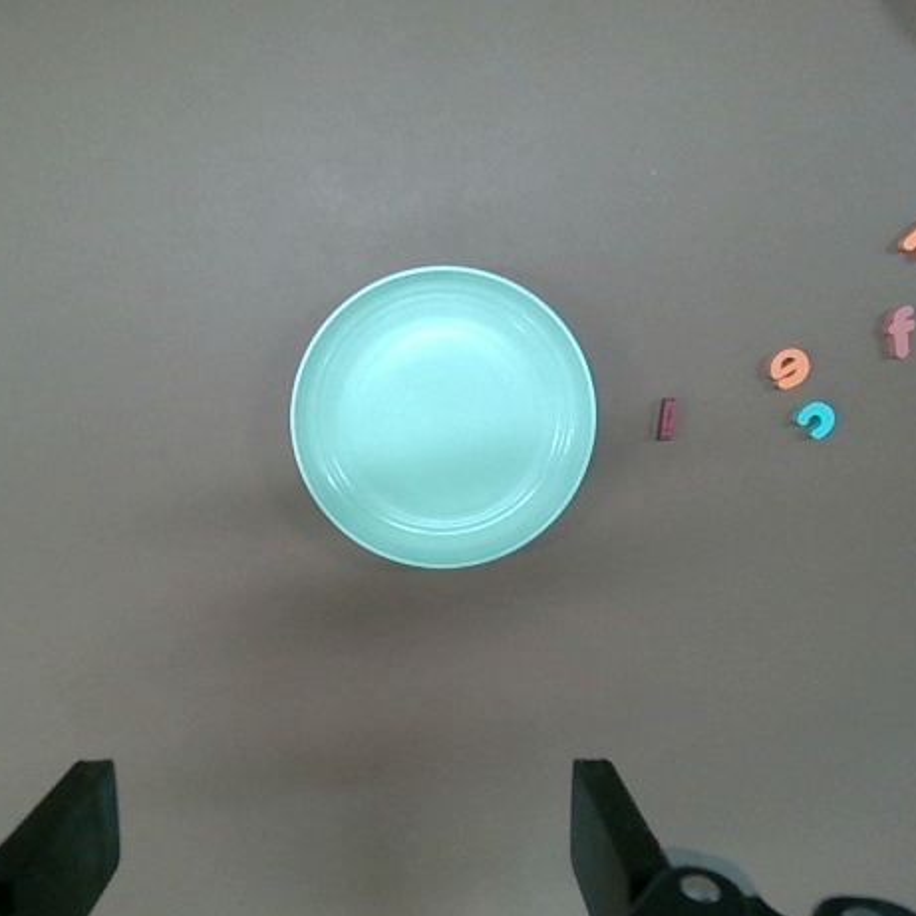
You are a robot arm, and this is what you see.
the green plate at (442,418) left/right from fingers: right: 1.6 inches
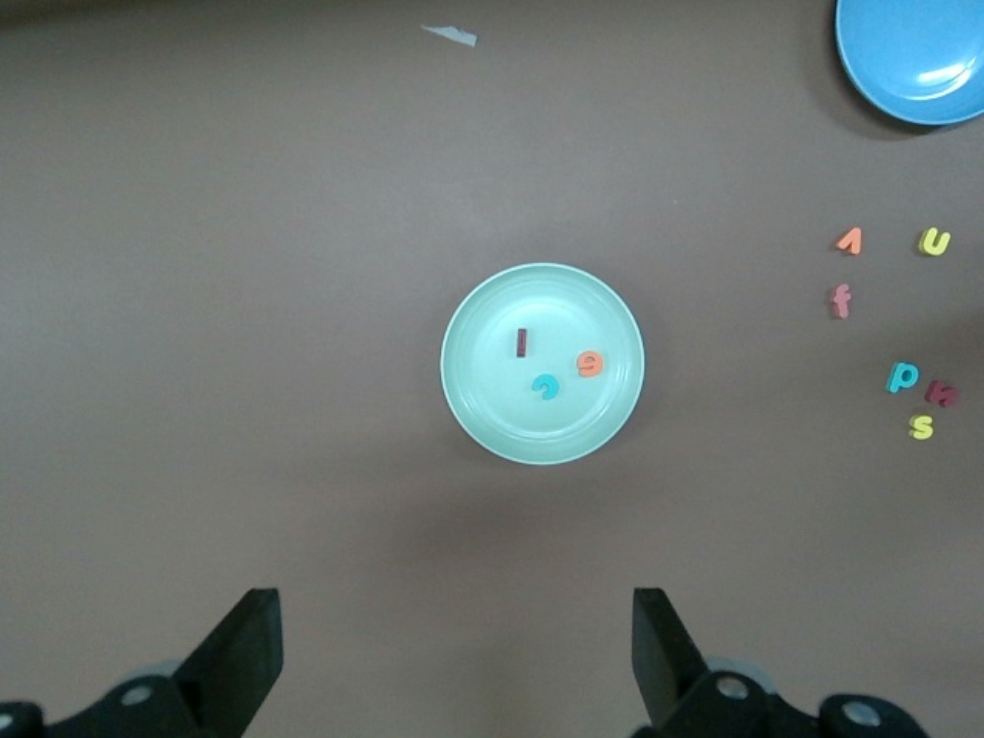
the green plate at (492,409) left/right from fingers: right: 0.2 inches
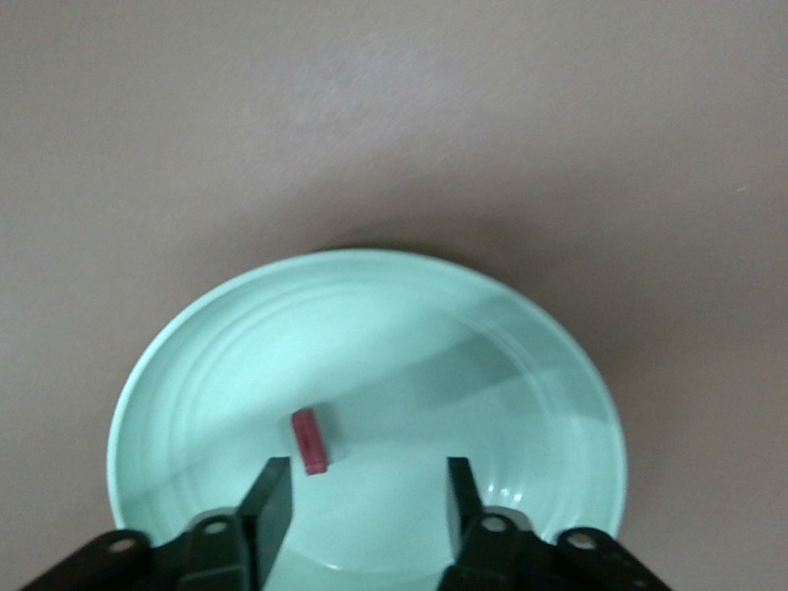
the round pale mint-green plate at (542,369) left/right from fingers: right: 2.5 inches
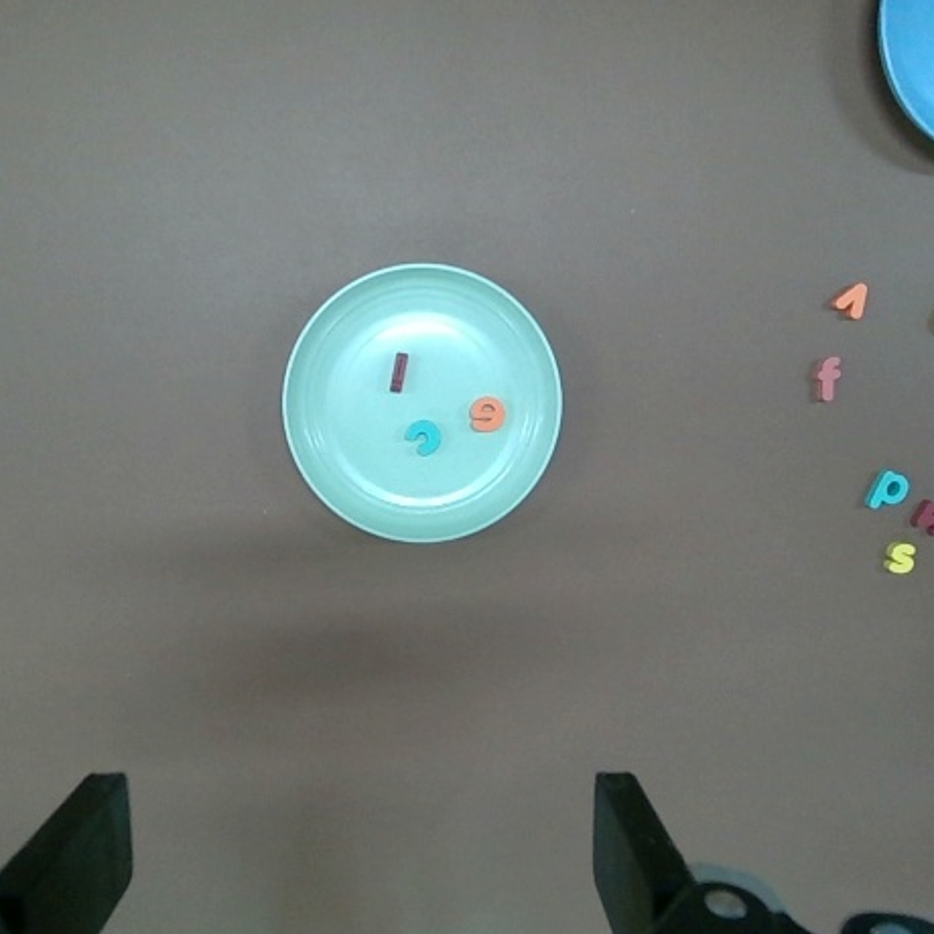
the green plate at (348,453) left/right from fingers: left: 1.5 inches
